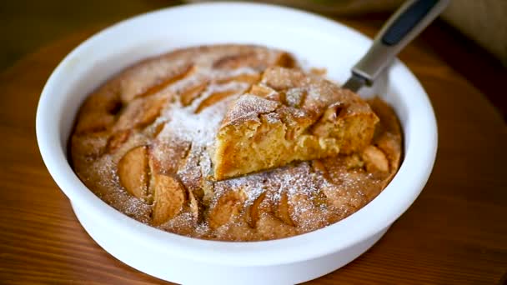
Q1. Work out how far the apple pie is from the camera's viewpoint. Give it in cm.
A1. Measured from the camera, the apple pie is 61.2 centimeters away.

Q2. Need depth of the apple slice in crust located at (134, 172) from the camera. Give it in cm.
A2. In this image, the depth of the apple slice in crust located at (134, 172) is roughly 62.6 centimeters.

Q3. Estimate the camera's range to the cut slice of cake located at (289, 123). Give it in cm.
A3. Measured from the camera, the cut slice of cake located at (289, 123) is 62.2 centimeters away.

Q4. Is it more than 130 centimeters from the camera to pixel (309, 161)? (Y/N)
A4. N

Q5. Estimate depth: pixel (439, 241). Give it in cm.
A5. Along the camera's viewing axis, pixel (439, 241) is 60.9 centimeters out.

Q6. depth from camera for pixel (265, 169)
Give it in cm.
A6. The range from the camera to pixel (265, 169) is 63.3 centimeters.

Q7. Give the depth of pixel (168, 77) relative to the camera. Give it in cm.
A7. The distance from the camera to pixel (168, 77) is 70.0 centimeters.

